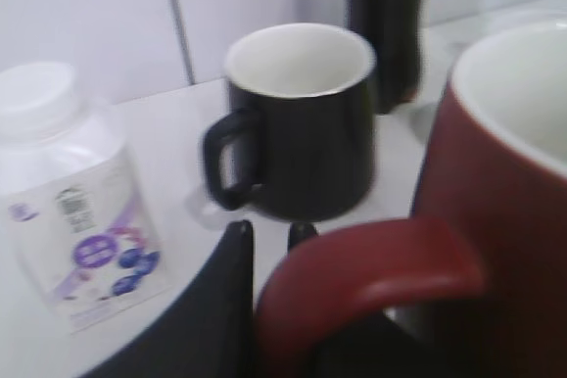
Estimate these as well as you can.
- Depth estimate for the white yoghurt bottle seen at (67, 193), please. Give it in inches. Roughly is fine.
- 8 in or so.
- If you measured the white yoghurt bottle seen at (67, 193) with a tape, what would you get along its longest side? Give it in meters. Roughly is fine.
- I'd say 0.13 m.
